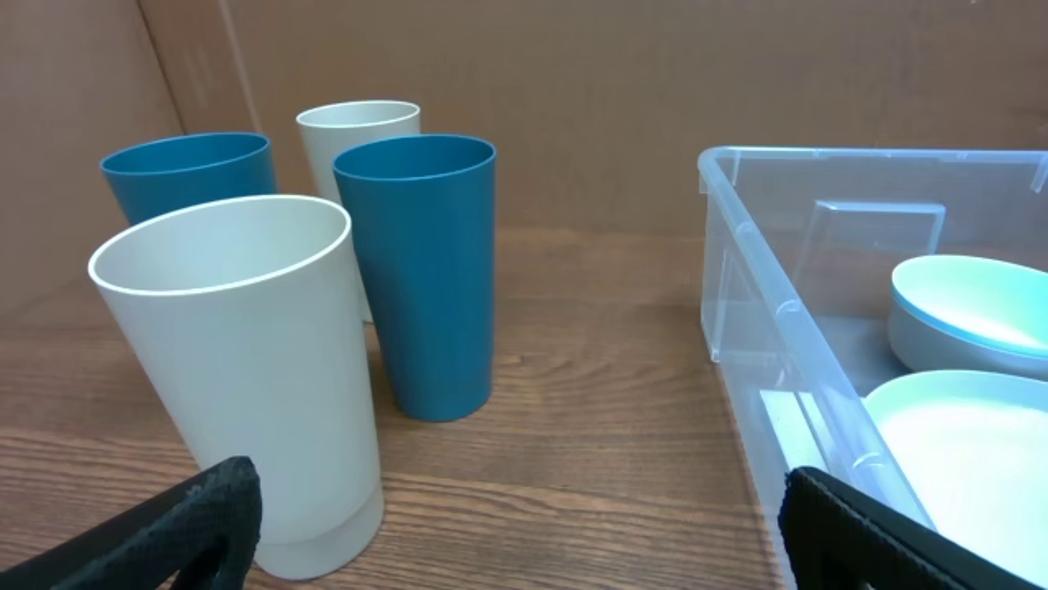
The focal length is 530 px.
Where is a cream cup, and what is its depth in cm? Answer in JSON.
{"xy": [248, 369], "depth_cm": 18.6}
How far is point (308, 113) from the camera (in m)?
0.40
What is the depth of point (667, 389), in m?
0.37
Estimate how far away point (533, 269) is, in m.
0.53
